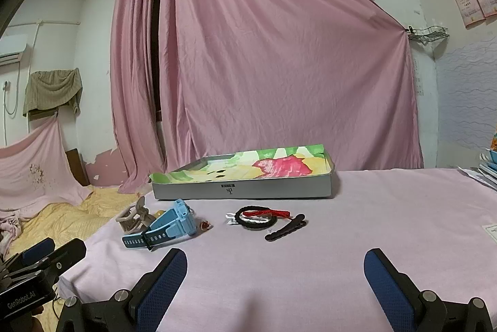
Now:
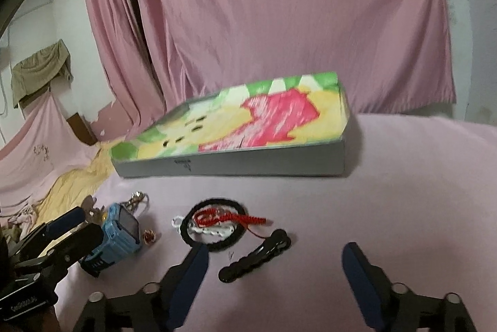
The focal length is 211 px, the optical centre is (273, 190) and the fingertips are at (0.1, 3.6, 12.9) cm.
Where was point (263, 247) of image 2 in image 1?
[291, 224]
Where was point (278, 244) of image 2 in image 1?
[300, 223]
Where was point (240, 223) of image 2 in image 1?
[274, 215]
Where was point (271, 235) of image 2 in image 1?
[295, 217]
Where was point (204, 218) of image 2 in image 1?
[249, 213]
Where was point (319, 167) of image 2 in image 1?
[316, 191]
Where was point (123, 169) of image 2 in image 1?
[164, 190]
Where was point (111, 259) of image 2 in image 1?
[174, 234]
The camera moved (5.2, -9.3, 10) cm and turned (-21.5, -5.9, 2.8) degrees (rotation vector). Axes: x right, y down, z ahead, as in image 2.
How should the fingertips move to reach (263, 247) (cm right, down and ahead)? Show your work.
In image 1: (291, 224)
Lens distortion: small
Without the rotation = (291, 224) rotated by (21.5, 5.9, -2.8) degrees = (313, 142)
Parallax in y = 142 − 247 = -105 px
Pixels from centre = 142 − 190 = -48 px
Depth = (focal length × move down − pixels from centre × move ahead) ÷ parallax = (211 × (-9.3) − (-48) × 10) ÷ (-105) = (-1962.3 − (-480)) ÷ (-105) = -1482.3 ÷ (-105) = 14.1 cm
Right of the camera = (x − centre x) × depth ÷ focal length = (263 − 273) × 14.1 ÷ 211 = -0.7 cm
Down from the camera = (y − centre y) × depth ÷ focal length = (247 − 190) × 14.1 ÷ 211 = 3.8 cm
From the fingertips = (right, down, depth) − fingertips = (-0.7, 3.8, 14.1) − (0.1, 3.6, 12.9) = (-0.8, 0.2, 1.2) cm
Would closing now pinch that exact spot? maybe
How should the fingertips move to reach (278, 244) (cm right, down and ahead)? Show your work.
In image 1: (300, 223)
Lens distortion: small
Without the rotation = (300, 223) rotated by (21.5, 5.9, -2.8) degrees = (323, 141)
Parallax in y = 141 − 244 = -103 px
Pixels from centre = 141 − 190 = -49 px
Depth = (focal length × move down − pixels from centre × move ahead) ÷ parallax = (211 × (-9.3) − (-49) × 10) ÷ (-103) = (-1962.3 − (-490)) ÷ (-103) = -1472.3 ÷ (-103) = 14.3 cm
Right of the camera = (x − centre x) × depth ÷ focal length = (278 − 273) × 14.3 ÷ 211 = 0.3 cm
Down from the camera = (y − centre y) × depth ÷ focal length = (244 − 190) × 14.3 ÷ 211 = 3.7 cm
From the fingertips = (right, down, depth) − fingertips = (0.3, 3.7, 14.3) − (0.1, 3.6, 12.9) = (0.2, 0.1, 1.4) cm
Would closing now pinch that exact spot? maybe
